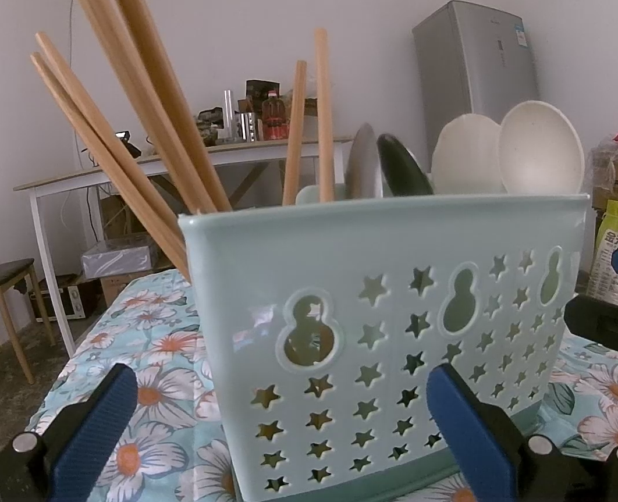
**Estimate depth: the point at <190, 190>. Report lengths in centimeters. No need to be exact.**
Approximately 9 centimeters

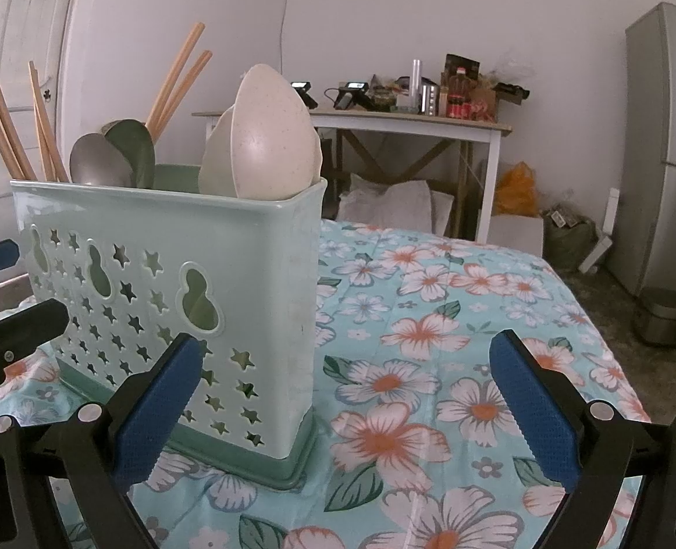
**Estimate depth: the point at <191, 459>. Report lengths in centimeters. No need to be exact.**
Approximately 16 centimeters

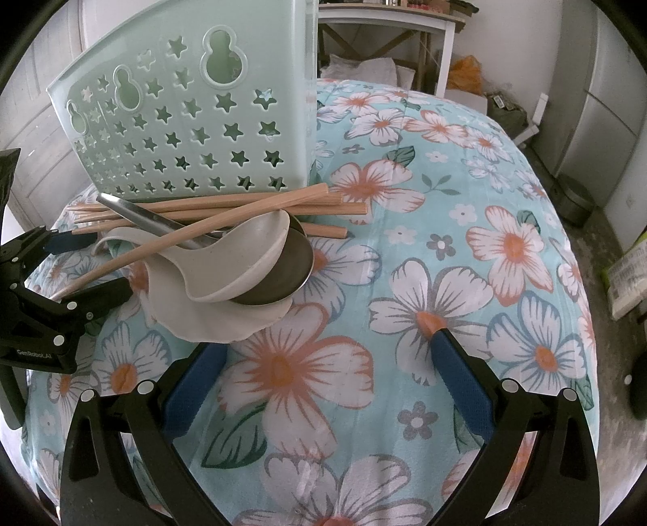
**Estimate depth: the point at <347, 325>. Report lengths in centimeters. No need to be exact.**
Approximately 11 centimeters

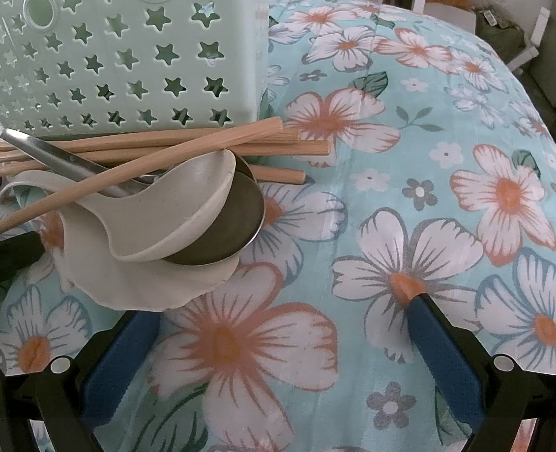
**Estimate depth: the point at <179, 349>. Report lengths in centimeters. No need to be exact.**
Approximately 9 centimeters

